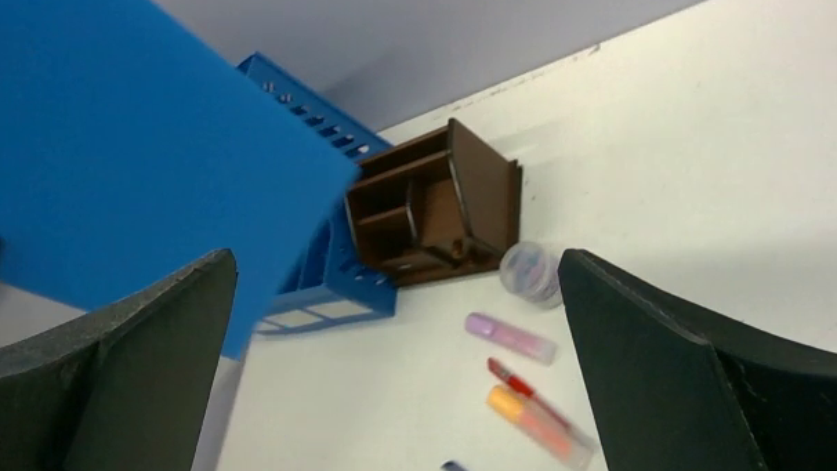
The arm's lateral step to align the jaws with the blue plastic folder at 120,155 is 18.3 centimeters left.
Along the gripper's pointing direction, the blue plastic folder at 120,155 lies ahead of the fingertips by 16.8 centimeters.
